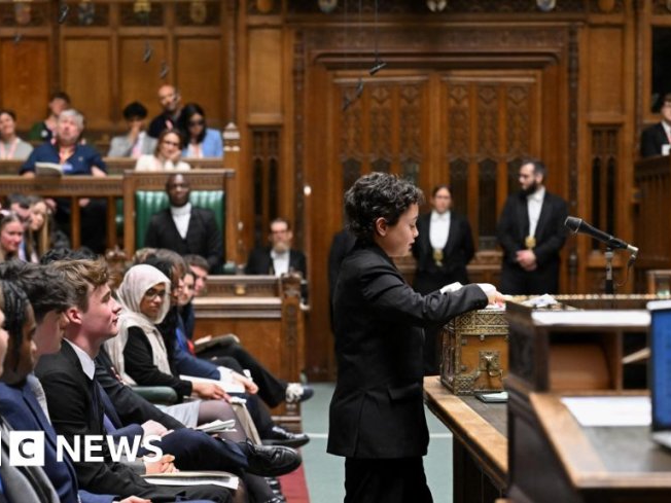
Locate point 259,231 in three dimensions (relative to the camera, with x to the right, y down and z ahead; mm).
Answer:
(-663, -171, 12484)

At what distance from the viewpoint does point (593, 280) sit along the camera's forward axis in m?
12.4

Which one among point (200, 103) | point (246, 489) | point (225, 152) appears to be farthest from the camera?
point (200, 103)

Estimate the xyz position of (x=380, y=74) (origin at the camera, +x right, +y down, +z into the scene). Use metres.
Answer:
(0.39, -1.56, 12.51)

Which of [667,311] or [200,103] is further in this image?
[200,103]

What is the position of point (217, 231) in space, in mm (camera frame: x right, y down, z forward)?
(-835, -138, 10087)

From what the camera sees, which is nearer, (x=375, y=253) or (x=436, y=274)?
(x=375, y=253)

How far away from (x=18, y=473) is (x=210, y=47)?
10.3 m

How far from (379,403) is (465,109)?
332 inches

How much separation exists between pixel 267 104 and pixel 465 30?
1.85 metres

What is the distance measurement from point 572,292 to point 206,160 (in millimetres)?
3551

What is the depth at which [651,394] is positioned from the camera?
8.36 feet

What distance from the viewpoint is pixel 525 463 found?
2.90 meters

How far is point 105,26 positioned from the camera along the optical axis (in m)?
13.1

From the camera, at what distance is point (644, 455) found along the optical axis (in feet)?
8.11

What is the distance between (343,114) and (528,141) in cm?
165

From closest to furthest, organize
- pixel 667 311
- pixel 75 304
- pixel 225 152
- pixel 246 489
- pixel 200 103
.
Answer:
pixel 667 311
pixel 75 304
pixel 246 489
pixel 225 152
pixel 200 103

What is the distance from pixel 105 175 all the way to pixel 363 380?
650 cm

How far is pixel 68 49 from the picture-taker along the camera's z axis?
13.2 meters

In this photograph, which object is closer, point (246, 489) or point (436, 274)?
point (246, 489)

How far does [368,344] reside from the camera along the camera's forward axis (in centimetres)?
441

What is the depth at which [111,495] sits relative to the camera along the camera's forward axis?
4.15 metres

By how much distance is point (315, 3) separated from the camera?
12.3m
